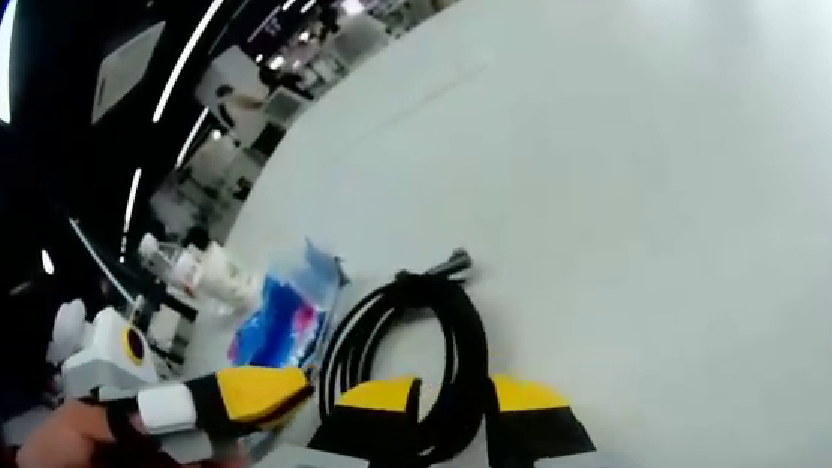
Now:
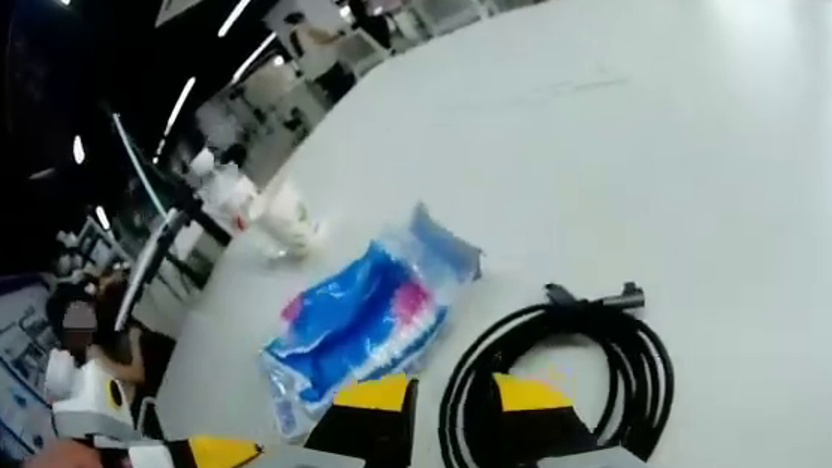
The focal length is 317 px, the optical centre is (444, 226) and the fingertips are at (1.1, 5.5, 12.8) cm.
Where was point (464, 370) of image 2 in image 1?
[332, 359]
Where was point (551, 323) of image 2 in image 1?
[394, 304]
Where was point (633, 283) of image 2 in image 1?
[461, 248]
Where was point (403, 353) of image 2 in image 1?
[302, 359]
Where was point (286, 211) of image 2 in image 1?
[218, 270]
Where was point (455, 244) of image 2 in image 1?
[323, 259]
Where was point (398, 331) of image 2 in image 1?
[298, 342]
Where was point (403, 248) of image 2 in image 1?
[291, 274]
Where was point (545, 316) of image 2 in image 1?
[384, 298]
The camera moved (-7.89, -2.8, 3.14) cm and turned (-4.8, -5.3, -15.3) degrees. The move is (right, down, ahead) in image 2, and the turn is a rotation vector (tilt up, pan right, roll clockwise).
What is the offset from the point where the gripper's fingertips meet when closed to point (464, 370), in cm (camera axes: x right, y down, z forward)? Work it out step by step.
Match in image 1: (332, 359)
Lens distortion: too large to triangulate
Estimated depth: about 17.0 cm
Right of the camera: about 1.1 cm
Down from the camera: about 8.3 cm
Offset = (right, down, depth) - fingertips = (1.1, 8.3, 17.0) - (1.1, 5.5, 12.8) = (0.0, 2.8, 4.2) cm
Between the fingers? no
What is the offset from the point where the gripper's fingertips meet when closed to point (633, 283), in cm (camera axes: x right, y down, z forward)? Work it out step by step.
Match in image 1: (461, 248)
Lens distortion: too large to triangulate
Estimated depth: about 15.1 cm
Right of the camera: about 10.4 cm
Down from the camera: about 3.1 cm
Offset = (right, down, depth) - fingertips = (10.4, 3.1, 15.1) - (1.1, 5.5, 12.8) = (9.3, -2.4, 2.3) cm
Between the fingers? no
